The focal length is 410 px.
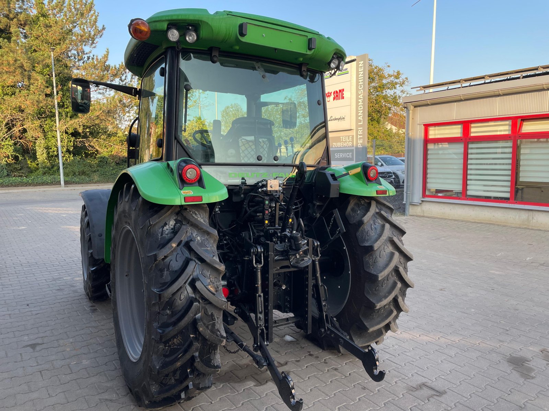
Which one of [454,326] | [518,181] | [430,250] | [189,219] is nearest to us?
[189,219]

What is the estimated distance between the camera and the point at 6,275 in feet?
20.4

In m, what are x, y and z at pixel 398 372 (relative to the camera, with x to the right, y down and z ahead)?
(1.00, 1.36, 3.31)

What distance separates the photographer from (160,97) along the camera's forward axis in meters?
3.23

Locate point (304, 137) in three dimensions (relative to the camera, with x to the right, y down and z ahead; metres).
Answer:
(0.27, -0.61, 3.62)

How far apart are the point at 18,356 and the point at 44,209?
12687 millimetres

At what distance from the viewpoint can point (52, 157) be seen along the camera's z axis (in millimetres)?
27969

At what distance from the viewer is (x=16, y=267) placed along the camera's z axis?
671cm

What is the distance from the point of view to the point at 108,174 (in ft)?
99.2

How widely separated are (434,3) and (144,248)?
23447 millimetres

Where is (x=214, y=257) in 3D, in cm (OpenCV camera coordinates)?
(-36, 31, 245)

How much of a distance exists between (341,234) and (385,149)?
15.8 metres

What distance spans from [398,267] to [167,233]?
1.81m

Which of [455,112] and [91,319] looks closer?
[91,319]

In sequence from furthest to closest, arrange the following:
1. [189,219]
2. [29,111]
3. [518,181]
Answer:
1. [29,111]
2. [518,181]
3. [189,219]

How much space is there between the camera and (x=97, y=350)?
367cm

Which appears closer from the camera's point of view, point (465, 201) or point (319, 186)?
point (319, 186)

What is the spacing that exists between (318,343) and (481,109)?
8600 millimetres

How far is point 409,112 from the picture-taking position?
38.0 feet

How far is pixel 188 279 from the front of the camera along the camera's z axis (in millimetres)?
2354

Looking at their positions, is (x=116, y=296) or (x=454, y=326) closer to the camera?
(x=116, y=296)

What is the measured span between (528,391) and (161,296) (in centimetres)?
278

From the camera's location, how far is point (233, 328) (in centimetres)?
410
